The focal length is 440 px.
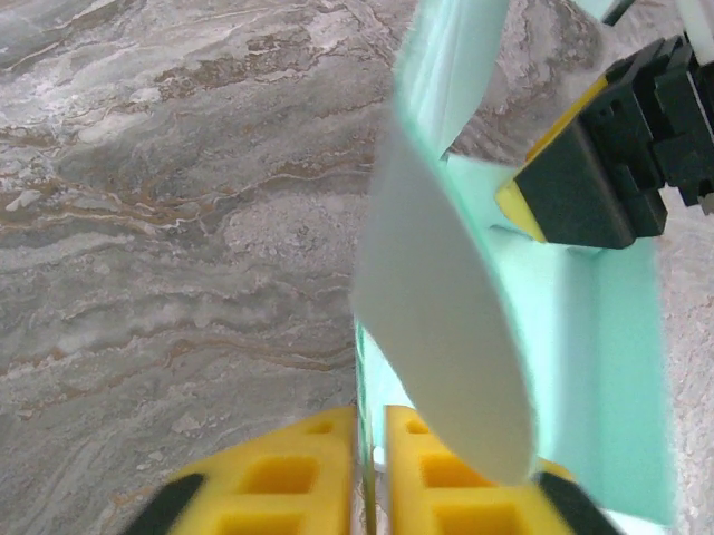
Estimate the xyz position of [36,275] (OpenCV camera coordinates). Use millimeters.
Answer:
(-153, 4, 203)

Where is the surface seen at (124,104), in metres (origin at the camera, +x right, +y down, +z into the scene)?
(-0.143, -0.098, 0.260)

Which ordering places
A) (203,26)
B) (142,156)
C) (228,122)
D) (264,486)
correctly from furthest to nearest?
(203,26) > (228,122) > (142,156) > (264,486)

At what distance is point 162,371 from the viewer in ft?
0.635

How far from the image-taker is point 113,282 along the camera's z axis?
0.208 meters

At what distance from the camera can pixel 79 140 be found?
24.2 centimetres

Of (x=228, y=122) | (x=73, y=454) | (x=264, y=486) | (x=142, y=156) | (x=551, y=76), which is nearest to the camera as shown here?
(x=264, y=486)

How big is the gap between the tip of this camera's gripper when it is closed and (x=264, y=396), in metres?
0.116

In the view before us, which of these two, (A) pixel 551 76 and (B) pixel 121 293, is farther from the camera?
(A) pixel 551 76

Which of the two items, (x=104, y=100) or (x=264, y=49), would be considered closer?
(x=104, y=100)

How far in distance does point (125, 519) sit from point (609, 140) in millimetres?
240

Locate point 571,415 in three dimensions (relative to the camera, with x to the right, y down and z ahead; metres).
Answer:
(0.102, 0.072, 0.213)

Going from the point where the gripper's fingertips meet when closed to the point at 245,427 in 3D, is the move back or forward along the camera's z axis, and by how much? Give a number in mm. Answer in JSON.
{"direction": "forward", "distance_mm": 96}

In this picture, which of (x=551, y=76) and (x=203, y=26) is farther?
(x=551, y=76)

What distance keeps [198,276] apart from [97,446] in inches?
3.30

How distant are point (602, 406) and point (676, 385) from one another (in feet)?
0.196

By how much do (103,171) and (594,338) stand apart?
0.280 metres

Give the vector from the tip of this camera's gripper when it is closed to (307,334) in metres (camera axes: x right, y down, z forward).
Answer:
(-0.028, -0.002, 0.121)

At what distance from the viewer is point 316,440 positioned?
2.91 inches

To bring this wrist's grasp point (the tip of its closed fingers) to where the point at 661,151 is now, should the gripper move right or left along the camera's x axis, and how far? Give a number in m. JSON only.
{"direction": "right", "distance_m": 0.111}

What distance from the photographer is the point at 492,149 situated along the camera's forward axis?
30.1 centimetres

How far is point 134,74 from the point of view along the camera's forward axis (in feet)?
0.893

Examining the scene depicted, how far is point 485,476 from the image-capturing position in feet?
0.213

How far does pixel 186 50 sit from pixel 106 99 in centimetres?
6.6

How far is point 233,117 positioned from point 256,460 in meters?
0.245

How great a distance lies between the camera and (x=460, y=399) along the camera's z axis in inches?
2.46

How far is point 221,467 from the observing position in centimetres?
6.6
